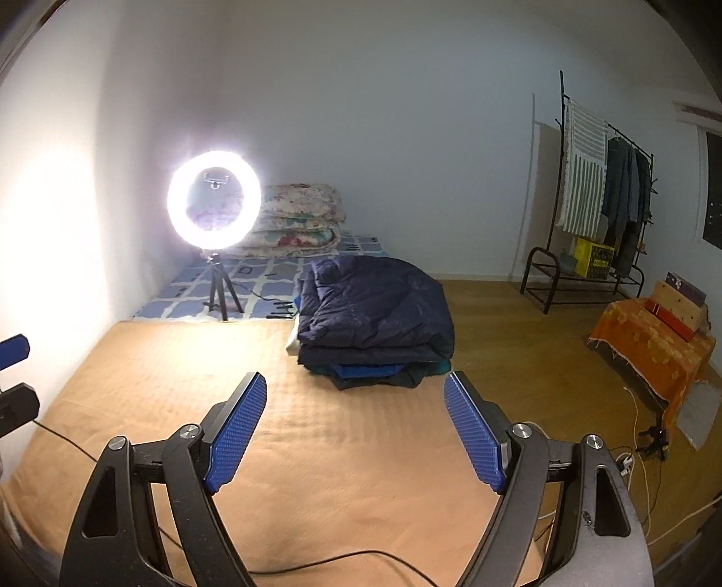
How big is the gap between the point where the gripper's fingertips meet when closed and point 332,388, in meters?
0.449

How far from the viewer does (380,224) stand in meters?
1.805

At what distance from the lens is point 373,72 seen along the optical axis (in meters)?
1.336

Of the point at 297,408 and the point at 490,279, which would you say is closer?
the point at 297,408

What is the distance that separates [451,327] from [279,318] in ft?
1.664

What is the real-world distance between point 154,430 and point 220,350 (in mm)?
282

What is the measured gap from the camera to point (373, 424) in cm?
47.1

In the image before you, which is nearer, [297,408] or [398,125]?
[297,408]

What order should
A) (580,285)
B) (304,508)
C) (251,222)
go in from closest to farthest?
(304,508) → (251,222) → (580,285)

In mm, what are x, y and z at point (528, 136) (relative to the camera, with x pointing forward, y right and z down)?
(1538, 1301, -1245)

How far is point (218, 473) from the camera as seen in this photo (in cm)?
6.5

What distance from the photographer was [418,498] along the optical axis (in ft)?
1.097

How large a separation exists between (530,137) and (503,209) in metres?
0.661

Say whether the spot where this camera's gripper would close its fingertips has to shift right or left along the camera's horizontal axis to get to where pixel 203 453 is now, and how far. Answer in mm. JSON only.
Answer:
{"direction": "left", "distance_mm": 48}

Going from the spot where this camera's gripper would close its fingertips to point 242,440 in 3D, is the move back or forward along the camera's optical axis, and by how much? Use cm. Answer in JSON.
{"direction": "back", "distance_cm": 4.2}

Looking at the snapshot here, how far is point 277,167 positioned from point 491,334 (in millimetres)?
1603

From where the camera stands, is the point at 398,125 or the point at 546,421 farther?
the point at 398,125

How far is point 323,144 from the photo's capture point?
1.542m

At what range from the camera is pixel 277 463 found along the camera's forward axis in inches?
14.99

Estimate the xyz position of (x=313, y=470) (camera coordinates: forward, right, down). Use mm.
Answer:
(375, -67, 265)

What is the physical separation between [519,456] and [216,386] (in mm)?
594

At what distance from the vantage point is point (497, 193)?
5.726 feet

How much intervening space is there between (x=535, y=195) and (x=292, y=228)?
1.842 meters

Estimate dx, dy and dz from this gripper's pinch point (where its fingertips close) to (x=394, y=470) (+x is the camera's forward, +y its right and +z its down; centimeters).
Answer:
(25.4, 5.9, 23.4)

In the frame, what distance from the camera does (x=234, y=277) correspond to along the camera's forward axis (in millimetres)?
1103

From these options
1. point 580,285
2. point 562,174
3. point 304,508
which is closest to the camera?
point 304,508

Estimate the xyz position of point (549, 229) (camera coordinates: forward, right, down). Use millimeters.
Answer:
(1871, 1616, -598)
